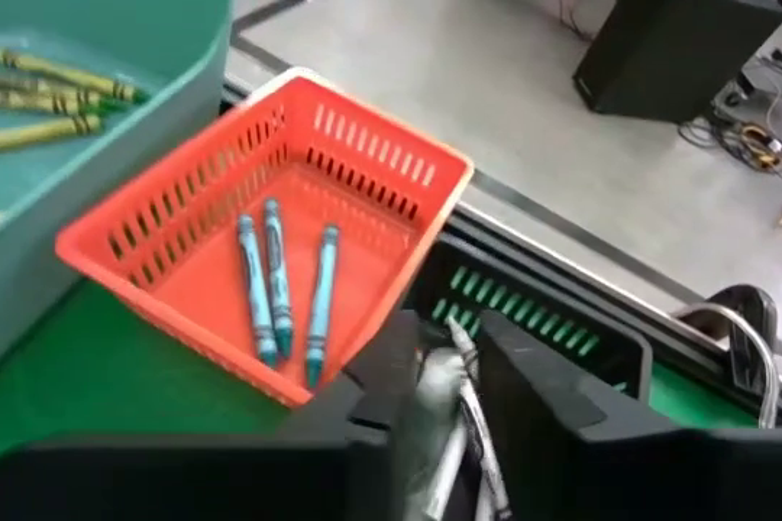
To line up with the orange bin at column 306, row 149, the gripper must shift left.
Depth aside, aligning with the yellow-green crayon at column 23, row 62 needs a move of 0.234 m left and 0.065 m up.
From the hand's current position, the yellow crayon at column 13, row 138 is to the left.
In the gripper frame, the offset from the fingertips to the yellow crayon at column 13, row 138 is 0.215 m left, 0.028 m up and 0.148 m forward.
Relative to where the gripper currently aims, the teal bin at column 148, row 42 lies 0.164 m left and 0.076 m up.
